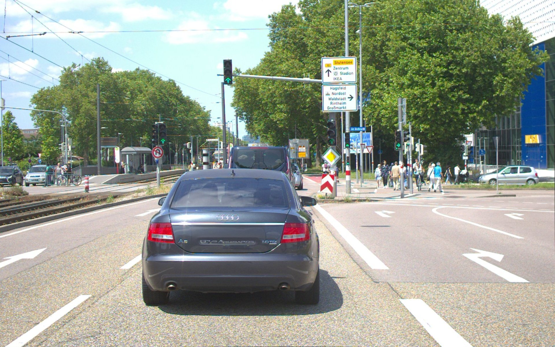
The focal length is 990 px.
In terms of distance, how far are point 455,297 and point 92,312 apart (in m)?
4.10

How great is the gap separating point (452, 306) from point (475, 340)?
6.61 ft

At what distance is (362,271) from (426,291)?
220cm

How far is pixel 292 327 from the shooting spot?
899 centimetres

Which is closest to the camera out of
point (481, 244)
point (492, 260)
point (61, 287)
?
point (61, 287)

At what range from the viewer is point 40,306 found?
1019 cm

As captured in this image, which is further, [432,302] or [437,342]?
[432,302]

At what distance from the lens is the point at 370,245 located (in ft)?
58.2

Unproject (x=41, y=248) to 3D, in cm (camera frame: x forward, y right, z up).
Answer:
(1715, -405, -135)

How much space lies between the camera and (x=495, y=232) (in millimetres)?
21409

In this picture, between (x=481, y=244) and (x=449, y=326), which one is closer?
(x=449, y=326)

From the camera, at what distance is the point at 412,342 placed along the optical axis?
27.3 feet

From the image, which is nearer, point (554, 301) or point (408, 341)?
point (408, 341)

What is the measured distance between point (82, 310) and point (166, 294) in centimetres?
107

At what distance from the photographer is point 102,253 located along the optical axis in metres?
16.2

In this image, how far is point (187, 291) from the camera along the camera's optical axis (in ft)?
30.5

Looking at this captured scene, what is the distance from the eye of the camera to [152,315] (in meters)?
9.70

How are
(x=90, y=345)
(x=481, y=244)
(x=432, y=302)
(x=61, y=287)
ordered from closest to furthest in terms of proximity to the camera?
(x=90, y=345), (x=432, y=302), (x=61, y=287), (x=481, y=244)

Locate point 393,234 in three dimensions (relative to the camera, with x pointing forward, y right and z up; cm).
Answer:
(2080, 248, -134)

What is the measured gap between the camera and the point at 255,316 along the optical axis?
957 centimetres

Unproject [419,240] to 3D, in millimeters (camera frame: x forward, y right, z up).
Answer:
(19229, 2789, -1358)

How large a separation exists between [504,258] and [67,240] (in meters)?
8.29

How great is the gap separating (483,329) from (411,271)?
182 inches
